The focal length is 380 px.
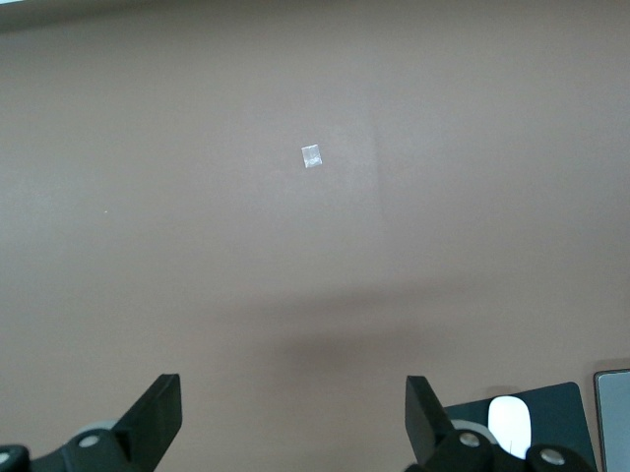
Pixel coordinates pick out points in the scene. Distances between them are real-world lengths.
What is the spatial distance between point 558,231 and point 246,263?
451 mm

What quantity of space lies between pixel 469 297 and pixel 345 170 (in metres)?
0.26

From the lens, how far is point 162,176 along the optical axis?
570 mm

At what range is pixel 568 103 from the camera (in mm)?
520

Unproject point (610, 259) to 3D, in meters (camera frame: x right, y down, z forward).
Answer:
(0.413, 0.027, 0.533)

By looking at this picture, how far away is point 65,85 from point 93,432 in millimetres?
628

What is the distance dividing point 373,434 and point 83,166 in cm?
60.3

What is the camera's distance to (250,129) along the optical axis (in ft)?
1.82

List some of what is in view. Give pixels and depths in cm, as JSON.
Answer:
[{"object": "mouse", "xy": [509, 422], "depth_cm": 54.7}]

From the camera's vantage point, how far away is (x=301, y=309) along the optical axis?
57.1 cm

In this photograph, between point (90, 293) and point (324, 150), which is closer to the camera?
point (324, 150)

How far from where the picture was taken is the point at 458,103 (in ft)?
1.74

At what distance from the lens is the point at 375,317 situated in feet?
1.85

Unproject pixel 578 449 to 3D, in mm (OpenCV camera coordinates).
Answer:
(377, 304, 548)

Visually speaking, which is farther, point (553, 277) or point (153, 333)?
point (153, 333)

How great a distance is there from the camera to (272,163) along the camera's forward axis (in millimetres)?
557

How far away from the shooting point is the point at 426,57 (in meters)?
0.53
